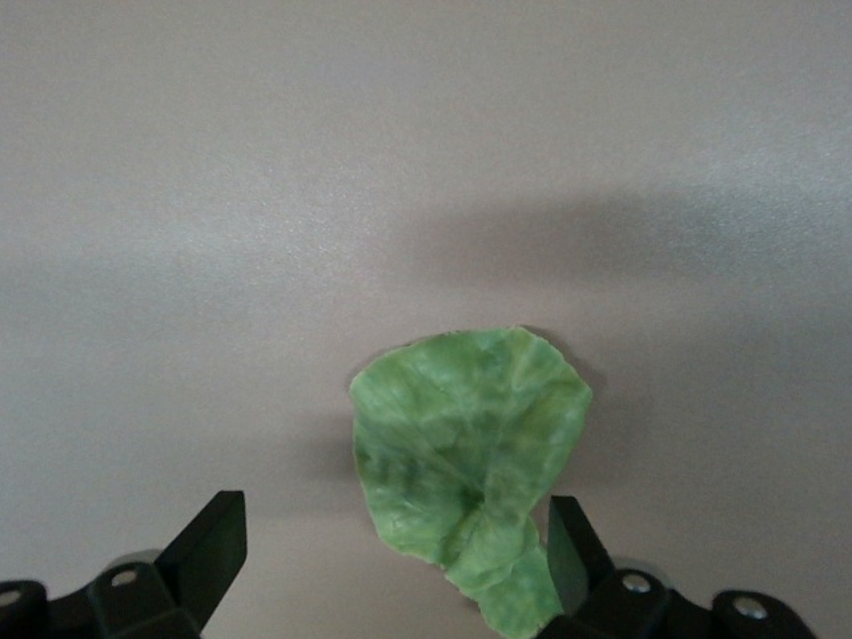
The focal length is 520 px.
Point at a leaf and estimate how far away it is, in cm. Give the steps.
Pixel: (469, 416)
Edges: (355, 461), (549, 487)
Size in the image = sqrt((549 - 355)**2 + (487 - 461)**2) = 196 px
True size ~ 7.7 cm
Depth = focal length * true size / size in the image = 520 * 7.7 / 196 = 20.4 cm
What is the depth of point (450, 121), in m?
0.191
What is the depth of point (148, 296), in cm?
21.0
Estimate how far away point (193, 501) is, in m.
0.223
